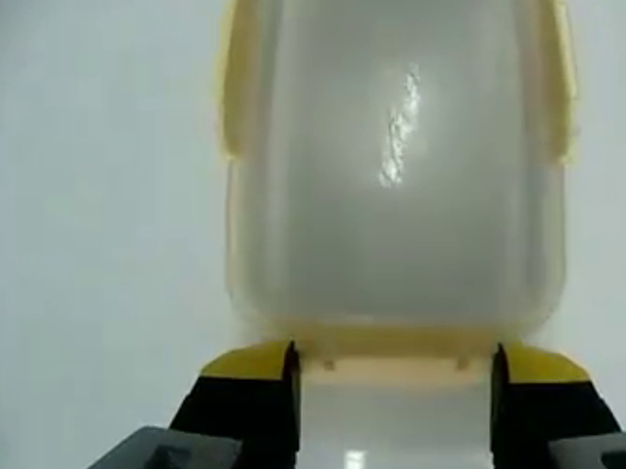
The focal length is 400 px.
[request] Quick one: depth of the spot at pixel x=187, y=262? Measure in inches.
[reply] 5.8
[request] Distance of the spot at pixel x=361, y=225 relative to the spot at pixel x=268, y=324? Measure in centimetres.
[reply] 4.7
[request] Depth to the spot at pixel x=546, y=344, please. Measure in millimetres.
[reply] 122
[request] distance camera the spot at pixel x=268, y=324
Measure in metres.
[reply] 0.133
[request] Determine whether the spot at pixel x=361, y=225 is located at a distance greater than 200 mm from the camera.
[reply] No.
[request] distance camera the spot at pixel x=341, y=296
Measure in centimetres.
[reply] 12.5
